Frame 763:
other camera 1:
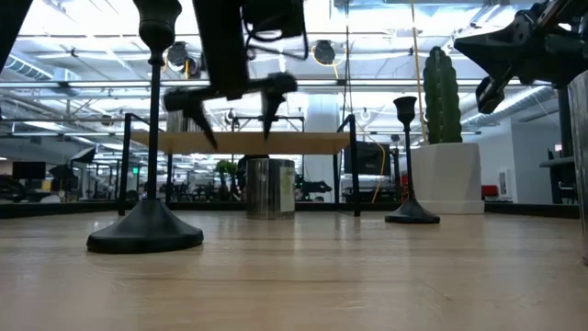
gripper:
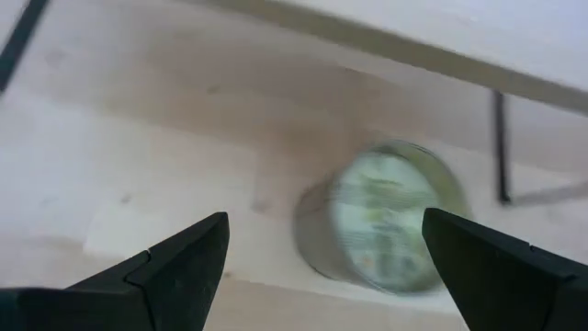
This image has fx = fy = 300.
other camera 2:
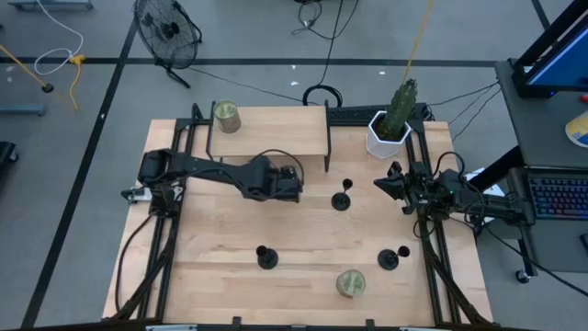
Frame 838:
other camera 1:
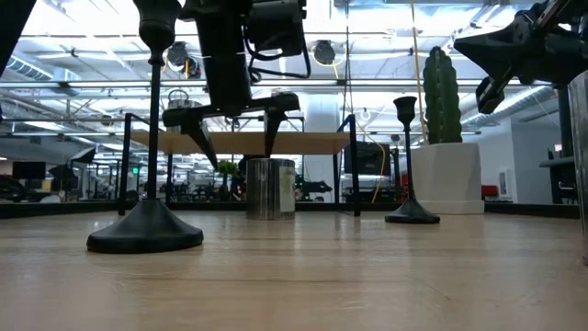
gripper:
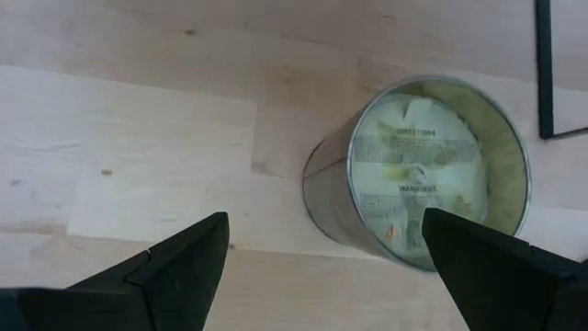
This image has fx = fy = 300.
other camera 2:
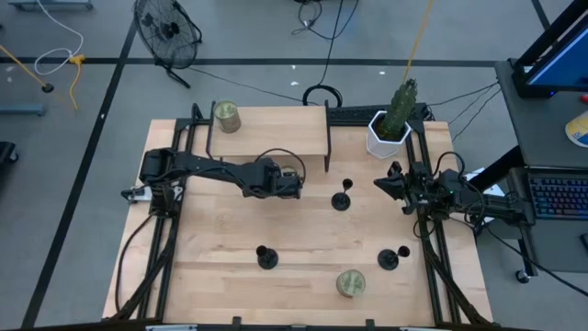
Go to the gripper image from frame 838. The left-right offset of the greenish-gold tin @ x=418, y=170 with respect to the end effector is 0.04 m right.
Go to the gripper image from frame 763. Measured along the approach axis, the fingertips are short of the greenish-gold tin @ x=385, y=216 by 0.05 m.
